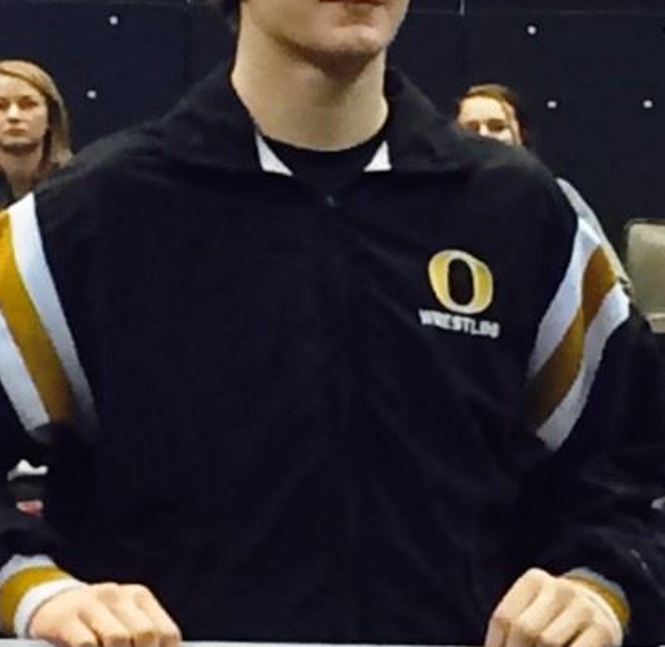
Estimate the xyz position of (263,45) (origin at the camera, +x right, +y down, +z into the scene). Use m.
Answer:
(-0.05, -0.21, 2.31)

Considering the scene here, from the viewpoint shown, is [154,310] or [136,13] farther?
[136,13]

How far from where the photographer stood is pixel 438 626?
2.29 metres

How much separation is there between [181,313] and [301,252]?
10 cm

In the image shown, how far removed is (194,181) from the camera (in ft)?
7.55

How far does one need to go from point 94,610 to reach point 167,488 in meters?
0.21

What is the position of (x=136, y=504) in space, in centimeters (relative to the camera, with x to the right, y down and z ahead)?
(-15, 14, 228)

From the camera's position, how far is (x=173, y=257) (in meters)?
2.28

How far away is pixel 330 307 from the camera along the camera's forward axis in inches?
89.4

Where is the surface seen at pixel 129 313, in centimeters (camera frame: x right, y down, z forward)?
(-15, -1, 227)

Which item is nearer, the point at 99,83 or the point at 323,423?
the point at 323,423

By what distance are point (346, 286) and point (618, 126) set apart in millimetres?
8477

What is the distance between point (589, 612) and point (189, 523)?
0.33 m

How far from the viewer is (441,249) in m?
2.31

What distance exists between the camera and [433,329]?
2283 mm

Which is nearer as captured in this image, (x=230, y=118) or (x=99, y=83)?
(x=230, y=118)

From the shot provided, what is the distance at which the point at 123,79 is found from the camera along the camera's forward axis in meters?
10.6

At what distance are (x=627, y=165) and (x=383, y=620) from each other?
8.47 meters

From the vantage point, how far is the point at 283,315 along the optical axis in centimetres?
227

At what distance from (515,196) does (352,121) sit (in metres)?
0.14

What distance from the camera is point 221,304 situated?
2272 millimetres
